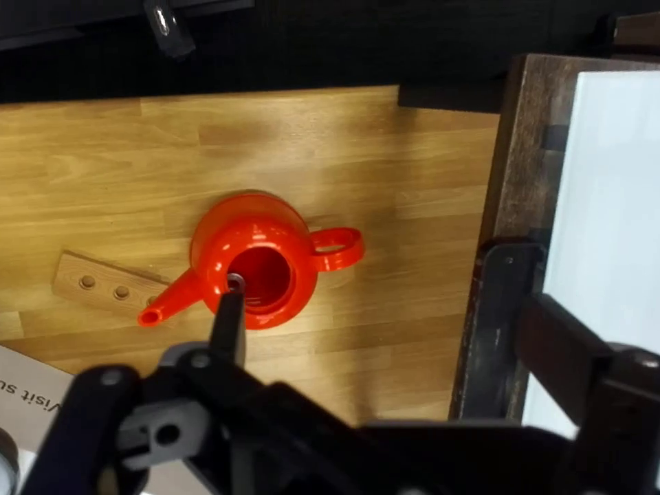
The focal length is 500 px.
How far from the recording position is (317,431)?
8.5 centimetres

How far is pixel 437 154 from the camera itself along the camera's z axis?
1.571ft

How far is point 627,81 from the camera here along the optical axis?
26.8 cm

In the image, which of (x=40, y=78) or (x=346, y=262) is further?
(x=40, y=78)

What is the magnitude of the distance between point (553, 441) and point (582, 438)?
12 mm

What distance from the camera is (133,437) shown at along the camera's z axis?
0.104 metres

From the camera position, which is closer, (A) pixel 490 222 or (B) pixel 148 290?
(A) pixel 490 222

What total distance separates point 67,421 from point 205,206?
364mm

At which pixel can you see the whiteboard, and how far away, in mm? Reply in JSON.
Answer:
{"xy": [627, 172], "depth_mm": 283}

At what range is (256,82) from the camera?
108.1 centimetres

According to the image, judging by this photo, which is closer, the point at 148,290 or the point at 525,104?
the point at 525,104

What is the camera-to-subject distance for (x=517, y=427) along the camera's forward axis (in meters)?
0.100

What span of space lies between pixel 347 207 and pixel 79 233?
0.240 meters

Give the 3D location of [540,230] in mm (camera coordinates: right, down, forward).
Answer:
(115, -9, 288)

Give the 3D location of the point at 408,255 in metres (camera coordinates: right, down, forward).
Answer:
(0.076, 0.008, 0.501)

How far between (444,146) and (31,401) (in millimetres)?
422

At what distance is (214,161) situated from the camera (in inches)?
17.04

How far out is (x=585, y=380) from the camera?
0.132 meters
